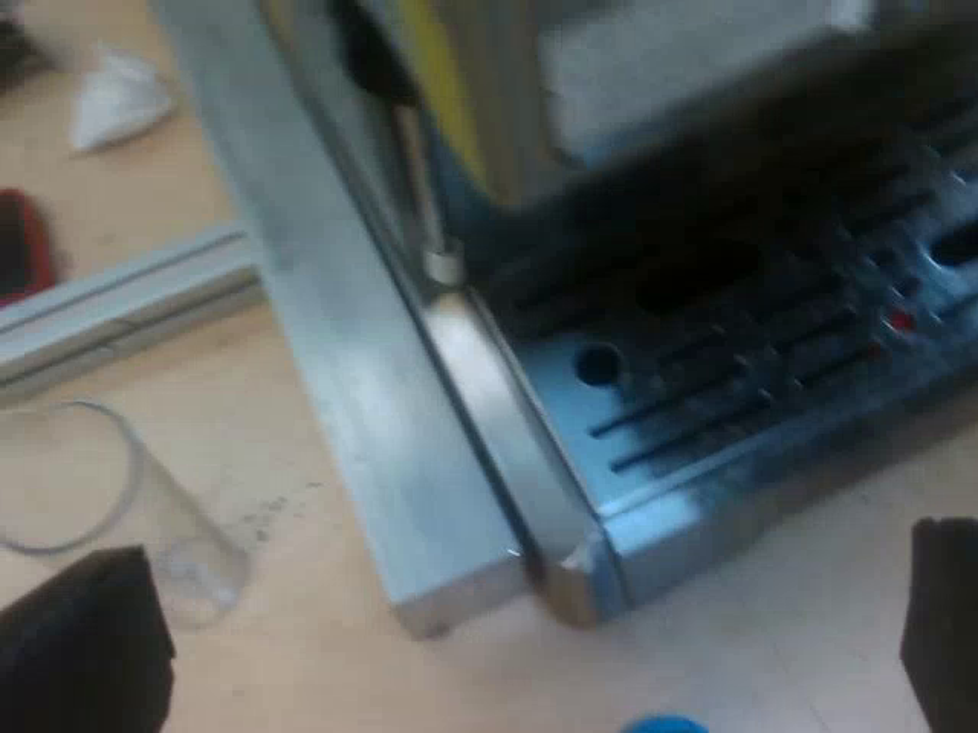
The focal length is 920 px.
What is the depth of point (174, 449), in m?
0.421
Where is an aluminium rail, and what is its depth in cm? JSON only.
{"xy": [350, 413], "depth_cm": 36.4}
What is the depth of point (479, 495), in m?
0.342
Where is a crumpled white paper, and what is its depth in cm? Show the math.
Pixel: (119, 101)
Opposite edges: (110, 146), (140, 56)
Apparent size = √((140 - 110)² + (146 - 56)²) = 95 px
Real size ≈ 5.4 cm
Depth = focal length × real size / apparent size = 920 × 5.4 / 95 = 52.3 cm
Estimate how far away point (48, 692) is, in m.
0.095
